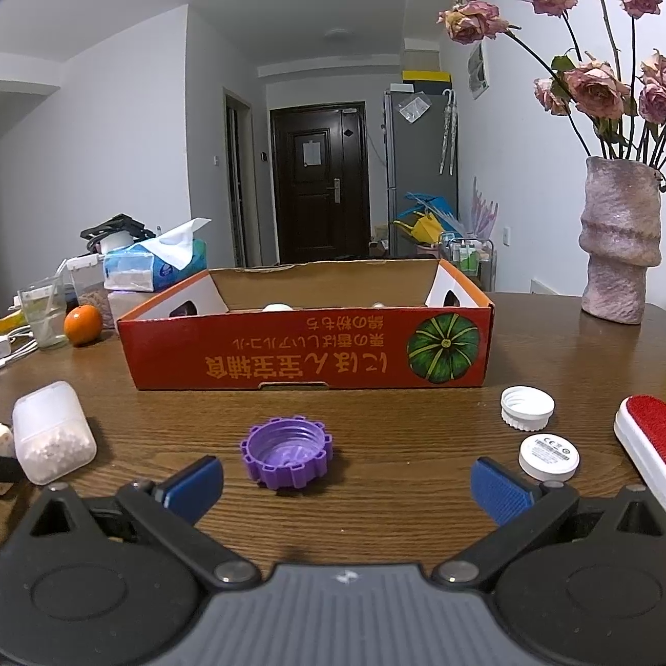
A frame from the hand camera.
Query: Assuming grippers parked at each side edge of the image and the closer one picks things up, will the right gripper pick up the white plastic container at (55, 442)?
Result: no
Query: Would swinging the camera left bring the white plastic container at (55, 442) closer to the middle of the image?
Result: yes
